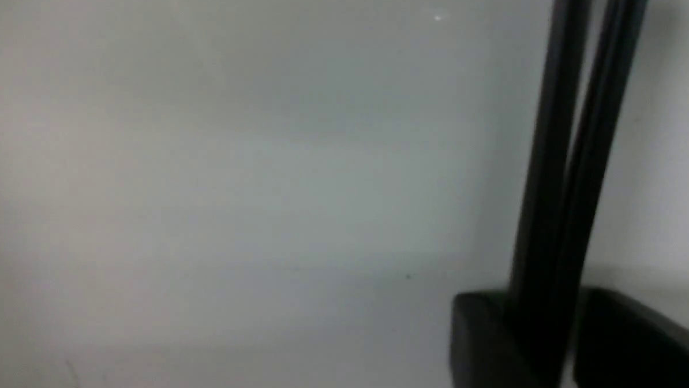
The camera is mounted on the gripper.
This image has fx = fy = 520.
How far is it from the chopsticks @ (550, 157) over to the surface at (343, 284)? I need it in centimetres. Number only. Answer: 4.7
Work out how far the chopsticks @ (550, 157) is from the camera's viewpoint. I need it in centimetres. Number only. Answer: 9.0
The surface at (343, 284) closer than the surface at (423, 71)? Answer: no
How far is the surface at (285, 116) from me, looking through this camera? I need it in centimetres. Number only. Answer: 8.9
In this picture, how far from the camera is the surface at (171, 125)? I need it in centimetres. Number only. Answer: 9.0
